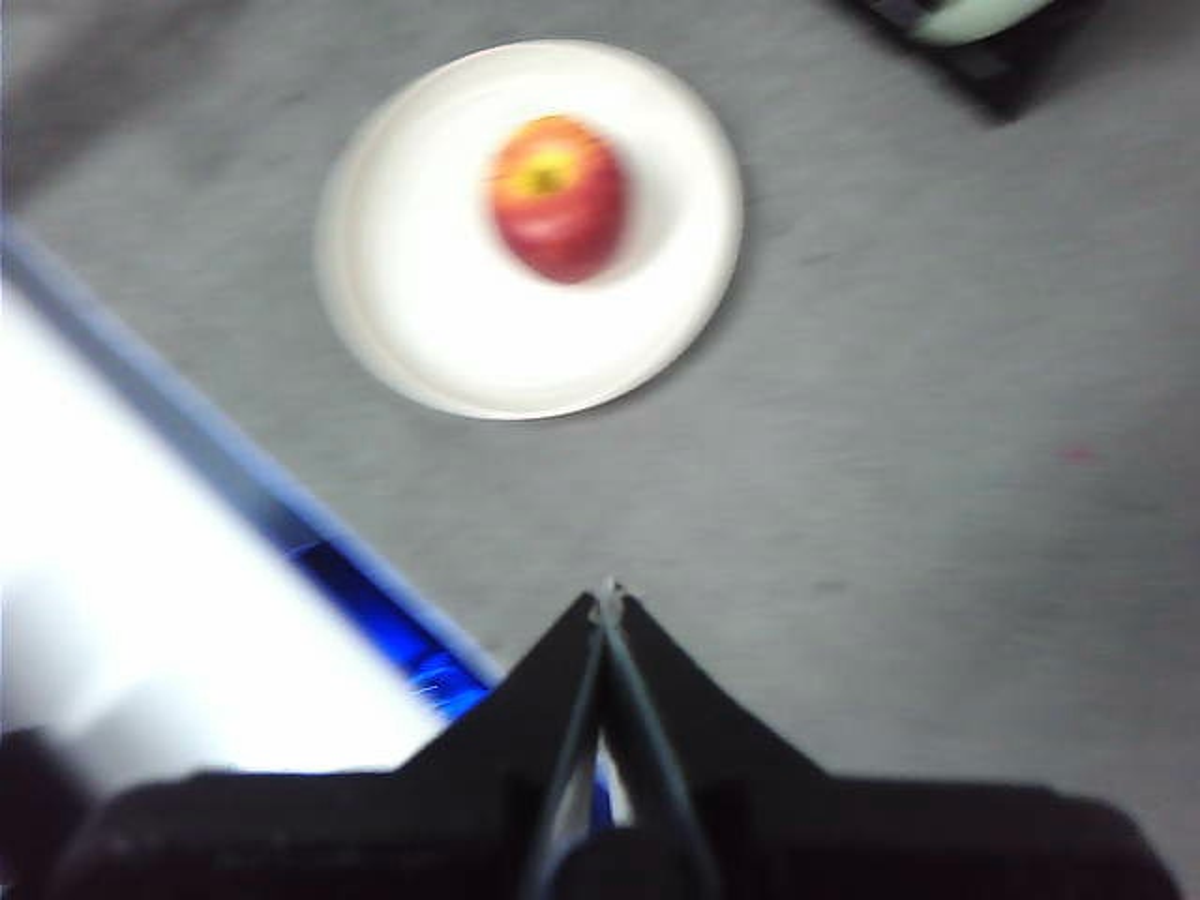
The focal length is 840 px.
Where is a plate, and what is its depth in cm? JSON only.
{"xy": [434, 284], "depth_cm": 43.5}
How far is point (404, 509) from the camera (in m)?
0.413
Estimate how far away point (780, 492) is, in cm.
40.7
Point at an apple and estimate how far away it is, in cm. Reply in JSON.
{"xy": [559, 197], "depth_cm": 37.8}
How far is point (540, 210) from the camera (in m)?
0.378
